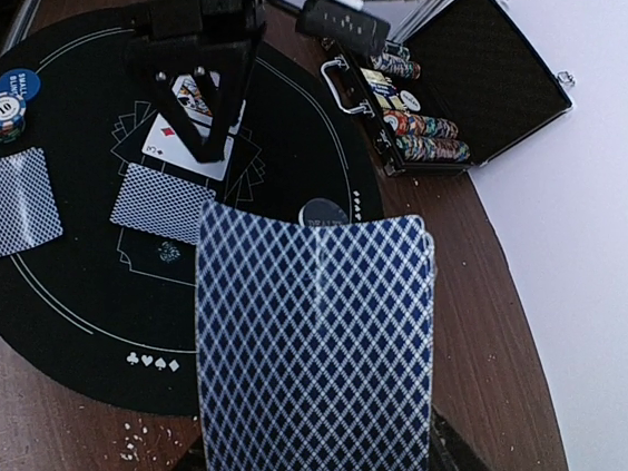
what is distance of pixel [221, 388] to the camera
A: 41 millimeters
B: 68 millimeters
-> B
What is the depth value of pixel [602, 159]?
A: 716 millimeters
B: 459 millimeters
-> B
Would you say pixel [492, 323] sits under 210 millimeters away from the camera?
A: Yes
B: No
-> B
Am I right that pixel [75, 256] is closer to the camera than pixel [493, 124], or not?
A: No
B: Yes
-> B
